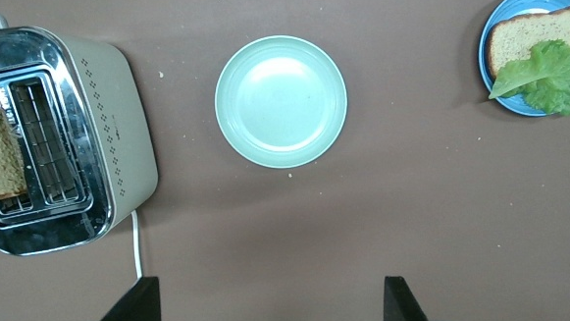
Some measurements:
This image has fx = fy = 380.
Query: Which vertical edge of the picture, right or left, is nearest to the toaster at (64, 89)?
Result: Left
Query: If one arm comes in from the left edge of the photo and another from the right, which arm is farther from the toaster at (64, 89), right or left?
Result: Right
